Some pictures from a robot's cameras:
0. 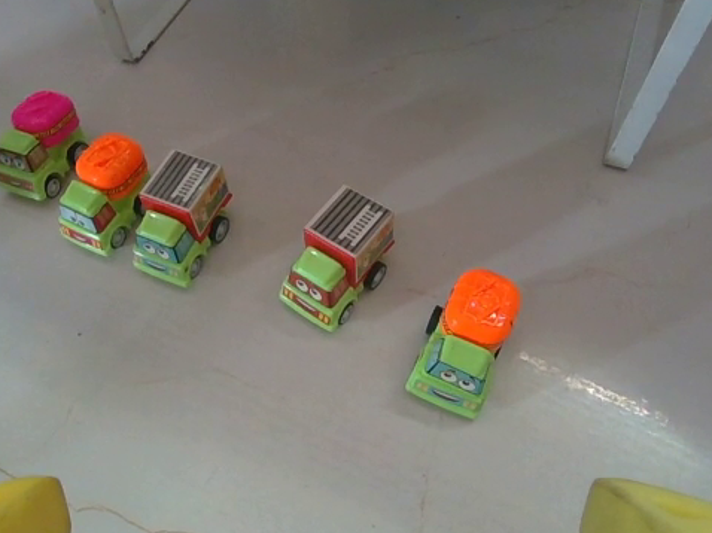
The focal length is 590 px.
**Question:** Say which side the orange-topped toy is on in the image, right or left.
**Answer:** Left

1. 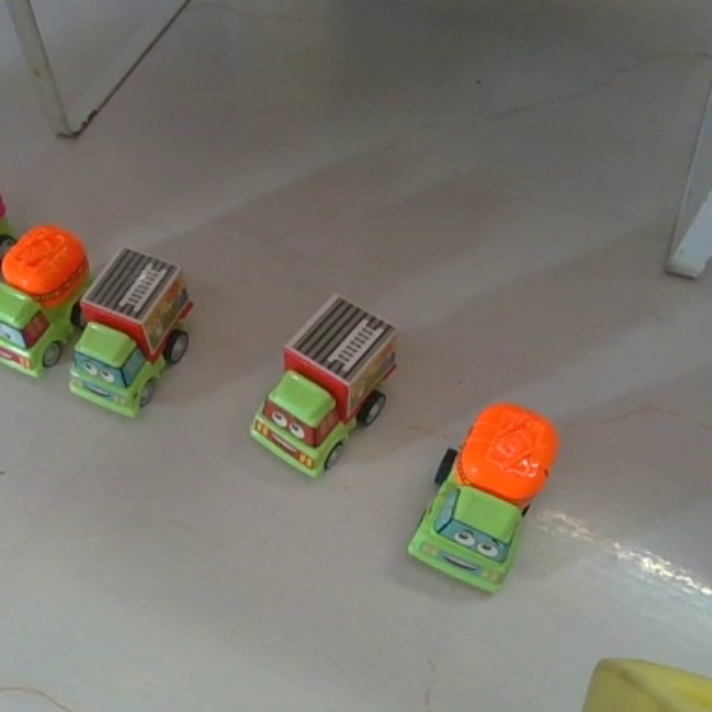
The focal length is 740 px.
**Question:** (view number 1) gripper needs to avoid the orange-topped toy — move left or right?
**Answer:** Left

